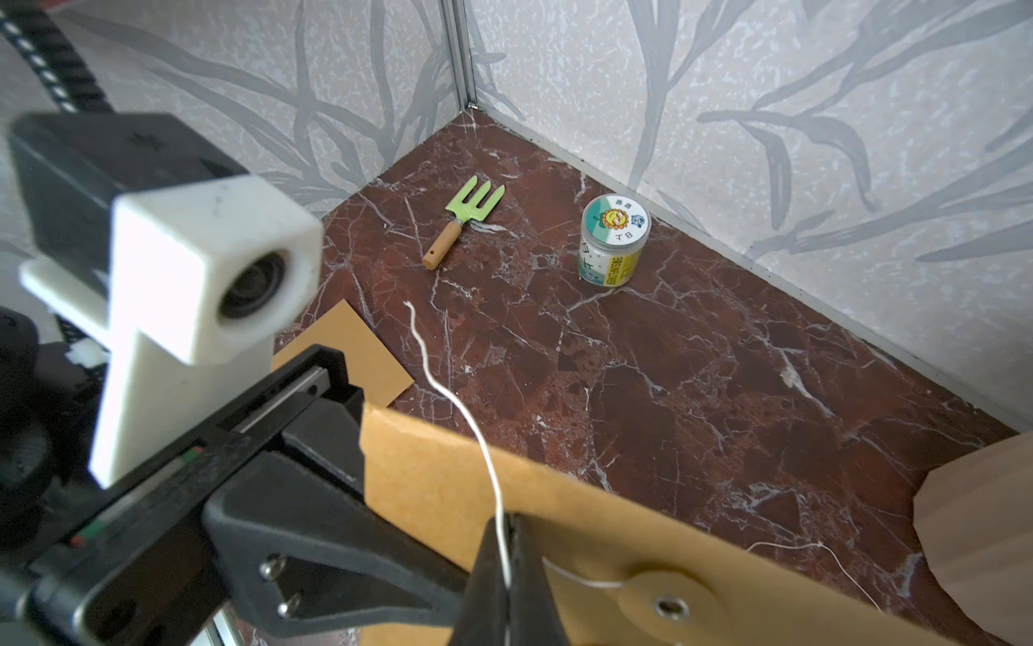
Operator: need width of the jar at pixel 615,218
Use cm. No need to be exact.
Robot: Around 8 cm, I'd say.
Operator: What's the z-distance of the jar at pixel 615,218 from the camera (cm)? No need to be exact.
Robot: 45 cm or so.
